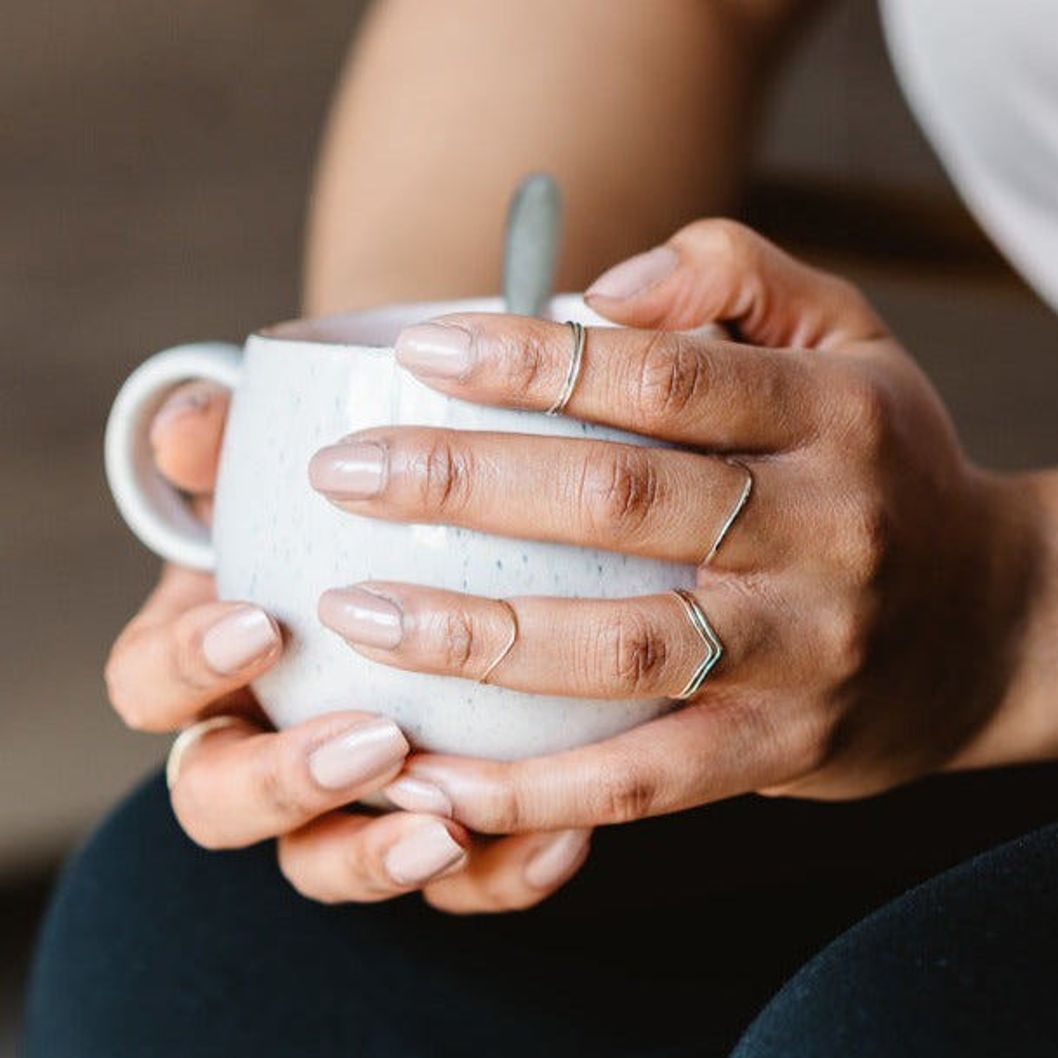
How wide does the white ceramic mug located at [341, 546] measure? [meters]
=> ~0.108 m
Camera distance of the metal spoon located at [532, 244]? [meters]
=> ~0.484 m
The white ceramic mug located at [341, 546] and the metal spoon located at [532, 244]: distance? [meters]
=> ~0.102 m
